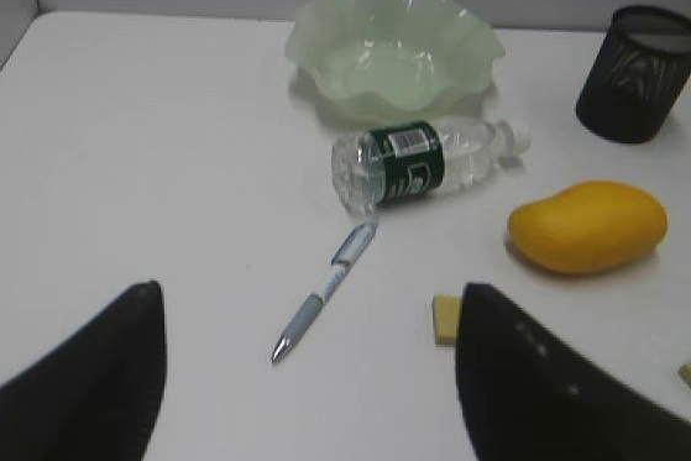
[request] Would the mango make it through a 10 cm-wide passage? (yes/no)
[reply] yes
[request] Okay, and how long is the mango, in cm?
[reply] 10.6 cm end to end.
[request] Before I go further, how long is the bottle, in cm?
[reply] About 17.5 cm, I think.
[request] Need depth of the eraser @ column 445, row 305 from the camera. Use cm.
[reply] It's about 43.0 cm away.
[request] How far should the jaws open to grab the bottle, in cm?
[reply] I'd estimate 5.7 cm.
